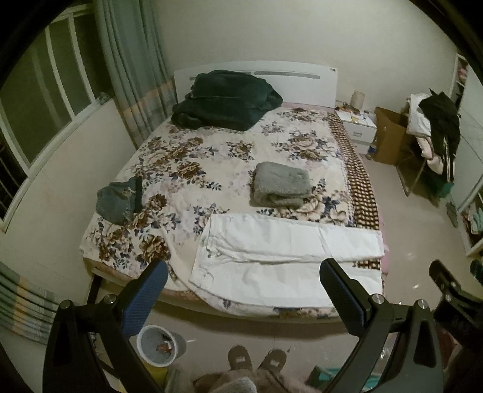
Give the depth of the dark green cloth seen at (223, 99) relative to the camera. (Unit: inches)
Approx. 50.2in.
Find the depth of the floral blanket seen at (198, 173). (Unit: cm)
Approx. 101.6cm.
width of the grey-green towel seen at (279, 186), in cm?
Approx. 27.2cm.
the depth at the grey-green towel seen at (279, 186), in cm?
Approx. 79.5cm.
